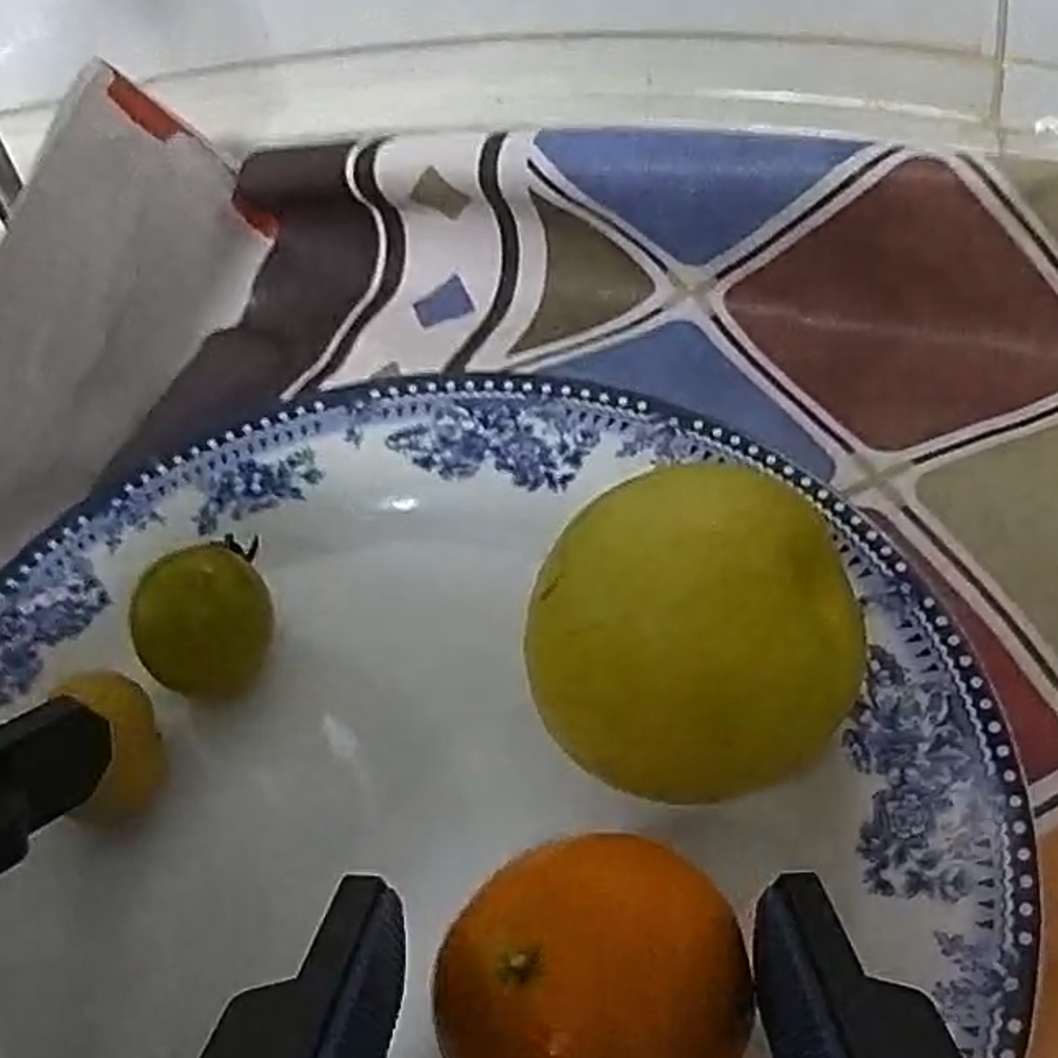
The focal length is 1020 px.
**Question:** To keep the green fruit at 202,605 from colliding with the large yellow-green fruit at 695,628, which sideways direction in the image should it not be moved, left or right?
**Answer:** right

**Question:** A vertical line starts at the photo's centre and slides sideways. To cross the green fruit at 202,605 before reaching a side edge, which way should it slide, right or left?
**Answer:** left

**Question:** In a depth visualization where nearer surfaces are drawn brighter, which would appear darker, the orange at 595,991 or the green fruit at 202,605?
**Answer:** the green fruit

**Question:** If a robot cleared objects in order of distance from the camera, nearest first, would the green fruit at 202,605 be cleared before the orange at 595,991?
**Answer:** no

